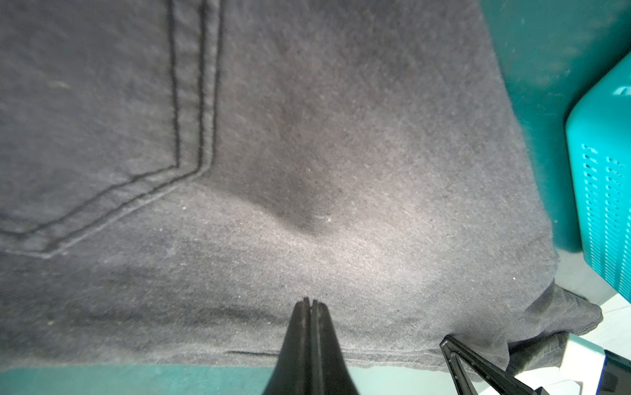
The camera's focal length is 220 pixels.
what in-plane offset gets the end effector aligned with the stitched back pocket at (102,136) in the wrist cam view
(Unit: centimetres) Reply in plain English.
In the plane at right angles to the fingers, the tool must move to align with the stitched back pocket at (102,136) by 6.7 cm left and 7.2 cm up.

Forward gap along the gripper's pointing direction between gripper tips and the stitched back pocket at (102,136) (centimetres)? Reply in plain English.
Depth-wise, along the approach, the stitched back pocket at (102,136) lies in front of the fingers by 0.8 cm.

